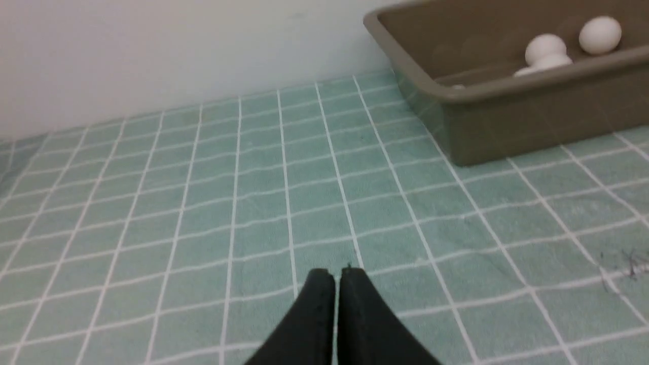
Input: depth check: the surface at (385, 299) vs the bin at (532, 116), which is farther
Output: bin at (532, 116)
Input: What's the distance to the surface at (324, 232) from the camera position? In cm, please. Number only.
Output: 34.8
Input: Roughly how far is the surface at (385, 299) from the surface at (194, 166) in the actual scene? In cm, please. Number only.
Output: 25.4
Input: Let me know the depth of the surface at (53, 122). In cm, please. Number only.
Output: 58.1
